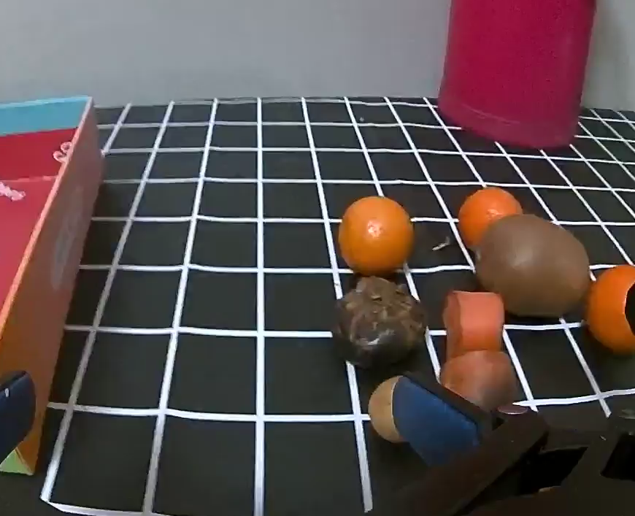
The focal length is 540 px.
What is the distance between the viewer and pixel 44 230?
8.09 inches

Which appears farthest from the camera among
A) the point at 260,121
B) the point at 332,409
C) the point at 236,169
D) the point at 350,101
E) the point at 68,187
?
the point at 350,101

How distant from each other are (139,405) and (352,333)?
92 millimetres

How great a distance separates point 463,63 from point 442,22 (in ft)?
0.27

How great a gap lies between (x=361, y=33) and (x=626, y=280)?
0.35 metres

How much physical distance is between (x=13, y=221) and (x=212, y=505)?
0.728 feet

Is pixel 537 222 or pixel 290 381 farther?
pixel 537 222

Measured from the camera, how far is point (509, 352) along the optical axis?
24.4 cm

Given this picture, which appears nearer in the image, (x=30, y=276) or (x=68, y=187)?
(x=30, y=276)

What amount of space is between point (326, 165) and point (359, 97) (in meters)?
0.14

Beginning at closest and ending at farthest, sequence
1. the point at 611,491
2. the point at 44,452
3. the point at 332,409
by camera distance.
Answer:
the point at 611,491, the point at 44,452, the point at 332,409

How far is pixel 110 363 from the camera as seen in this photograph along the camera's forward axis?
222mm

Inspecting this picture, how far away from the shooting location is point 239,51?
0.48 m

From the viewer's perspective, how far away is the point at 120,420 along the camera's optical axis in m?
0.20

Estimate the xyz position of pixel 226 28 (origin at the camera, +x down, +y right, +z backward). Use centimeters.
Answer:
(-21.1, -7.8, -46.6)

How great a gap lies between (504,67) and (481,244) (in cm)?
21.1

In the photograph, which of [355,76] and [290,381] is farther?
[355,76]

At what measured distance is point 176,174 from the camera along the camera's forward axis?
0.36 m

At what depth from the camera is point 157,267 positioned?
0.28 m

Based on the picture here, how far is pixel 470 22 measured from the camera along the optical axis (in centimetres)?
40.1

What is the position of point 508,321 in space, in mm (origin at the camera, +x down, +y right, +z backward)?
(32, 97, -261)

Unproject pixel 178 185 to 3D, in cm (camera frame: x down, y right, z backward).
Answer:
(-4.7, -9.0, -34.5)

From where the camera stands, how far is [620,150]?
443 millimetres
